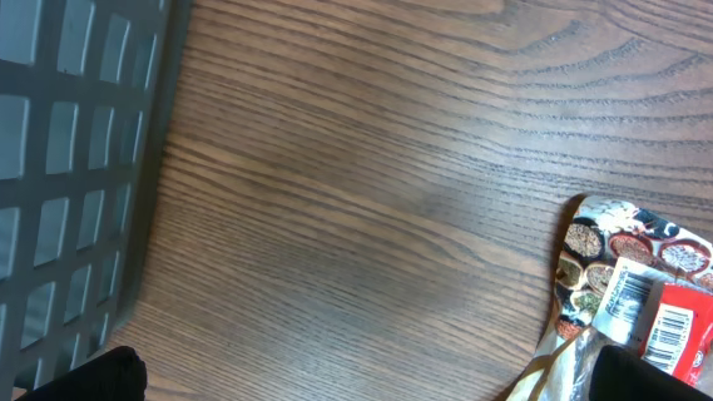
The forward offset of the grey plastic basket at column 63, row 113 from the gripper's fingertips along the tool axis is 3.1in.
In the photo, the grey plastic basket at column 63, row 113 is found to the left of the gripper.
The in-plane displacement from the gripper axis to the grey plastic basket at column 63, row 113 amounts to 4.3in left and 1.8in up.
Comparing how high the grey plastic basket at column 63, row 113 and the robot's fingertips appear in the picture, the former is higher.
